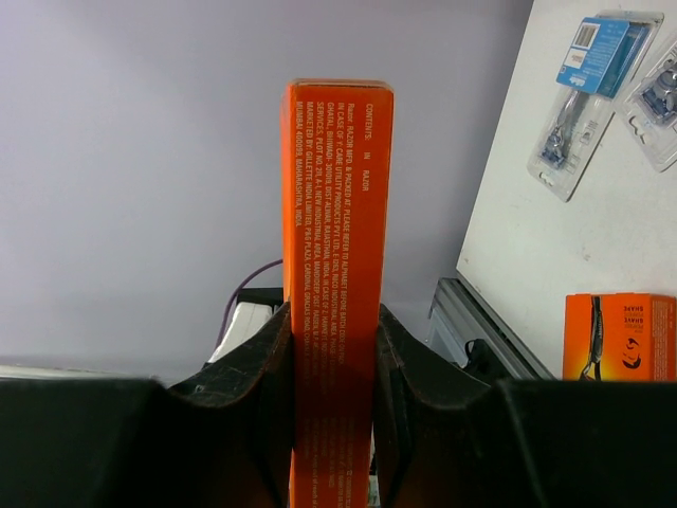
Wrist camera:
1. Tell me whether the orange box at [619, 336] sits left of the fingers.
nope
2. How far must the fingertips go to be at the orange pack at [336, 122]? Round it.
3 in
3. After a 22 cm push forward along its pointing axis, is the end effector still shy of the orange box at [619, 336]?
nope
